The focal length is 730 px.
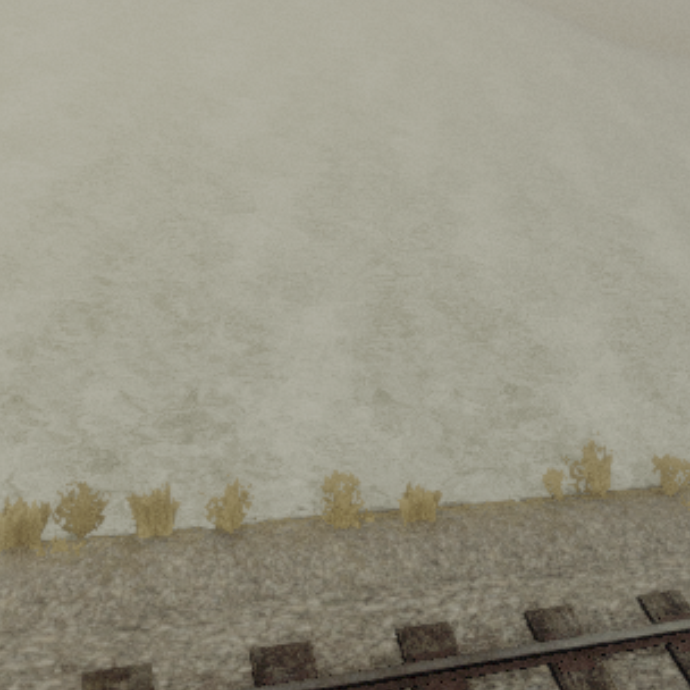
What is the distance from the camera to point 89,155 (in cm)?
1611

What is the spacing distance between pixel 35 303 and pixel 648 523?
377 inches

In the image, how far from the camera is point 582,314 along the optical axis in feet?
47.5

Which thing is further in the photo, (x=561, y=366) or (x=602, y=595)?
(x=561, y=366)

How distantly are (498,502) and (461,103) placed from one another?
1750 centimetres

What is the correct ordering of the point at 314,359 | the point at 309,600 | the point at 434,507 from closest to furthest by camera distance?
1. the point at 309,600
2. the point at 434,507
3. the point at 314,359

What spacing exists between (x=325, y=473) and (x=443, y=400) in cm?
258

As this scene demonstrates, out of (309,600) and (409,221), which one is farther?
(409,221)

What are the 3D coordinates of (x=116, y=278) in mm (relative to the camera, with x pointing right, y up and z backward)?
(-3938, 1226, -12656)

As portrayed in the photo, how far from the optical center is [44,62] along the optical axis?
66.0 ft

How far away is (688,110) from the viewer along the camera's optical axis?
28640 millimetres

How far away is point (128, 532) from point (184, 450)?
4.76 ft

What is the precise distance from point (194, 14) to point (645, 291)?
2003 centimetres

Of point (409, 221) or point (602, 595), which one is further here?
point (409, 221)

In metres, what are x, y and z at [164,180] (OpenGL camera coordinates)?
(-3.94, 3.68, -15.75)

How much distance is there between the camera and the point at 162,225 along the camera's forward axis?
46.8ft

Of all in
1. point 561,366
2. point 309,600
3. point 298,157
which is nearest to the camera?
point 309,600

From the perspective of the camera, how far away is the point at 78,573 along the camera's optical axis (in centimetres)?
741

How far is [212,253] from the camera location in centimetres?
1379

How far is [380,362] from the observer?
39.7ft

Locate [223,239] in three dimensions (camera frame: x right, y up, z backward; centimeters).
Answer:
(-238, 215, -1425)

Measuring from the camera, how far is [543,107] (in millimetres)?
25088

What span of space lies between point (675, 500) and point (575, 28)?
34.9 m
